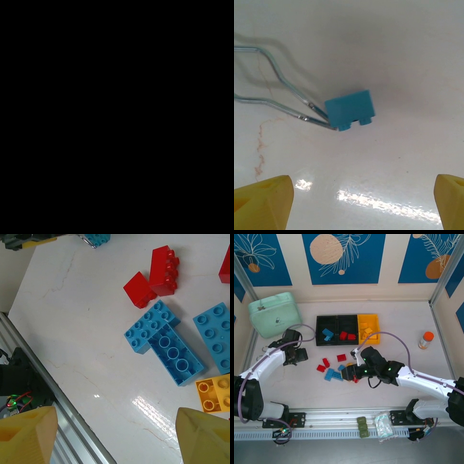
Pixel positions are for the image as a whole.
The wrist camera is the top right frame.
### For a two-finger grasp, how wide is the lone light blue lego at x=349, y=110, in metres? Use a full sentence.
The breadth of the lone light blue lego at x=349, y=110 is about 0.019 m.

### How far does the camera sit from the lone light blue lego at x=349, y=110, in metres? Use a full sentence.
The camera sees the lone light blue lego at x=349, y=110 at a depth of 0.128 m.

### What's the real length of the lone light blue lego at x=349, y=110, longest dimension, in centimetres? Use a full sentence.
Measured along its longest side, the lone light blue lego at x=349, y=110 is about 3.1 cm.

